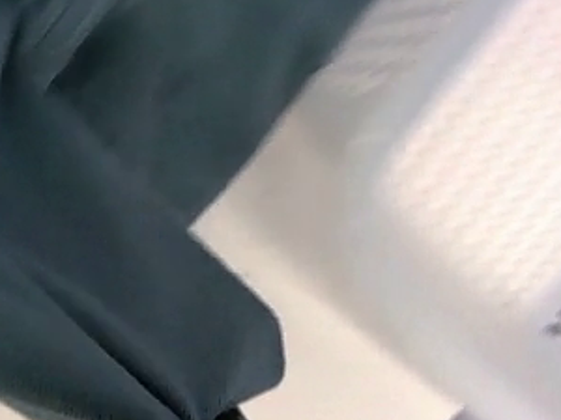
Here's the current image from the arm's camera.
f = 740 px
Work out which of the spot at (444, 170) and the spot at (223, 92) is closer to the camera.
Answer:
spot at (223, 92)
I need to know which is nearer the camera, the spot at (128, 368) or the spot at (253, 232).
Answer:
spot at (128, 368)
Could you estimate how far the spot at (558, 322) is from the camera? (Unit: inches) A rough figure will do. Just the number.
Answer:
16
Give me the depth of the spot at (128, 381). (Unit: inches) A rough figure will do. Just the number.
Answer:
5
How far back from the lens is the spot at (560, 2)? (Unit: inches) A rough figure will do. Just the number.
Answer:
13
